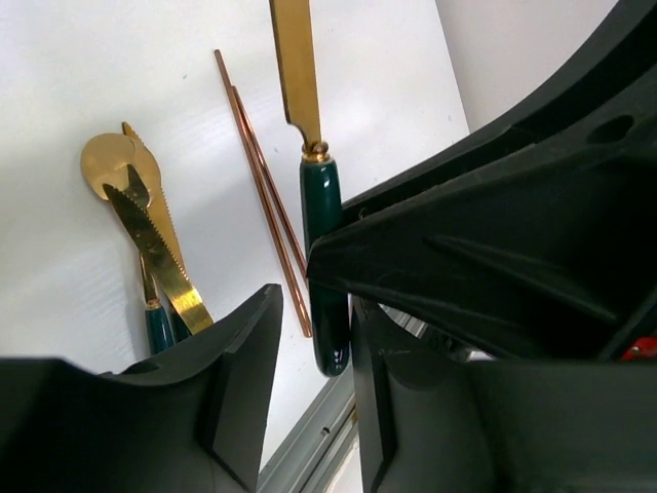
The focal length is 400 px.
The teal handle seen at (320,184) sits 5 cm from the gripper's fingertips.
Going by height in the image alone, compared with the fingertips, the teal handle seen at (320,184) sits higher.
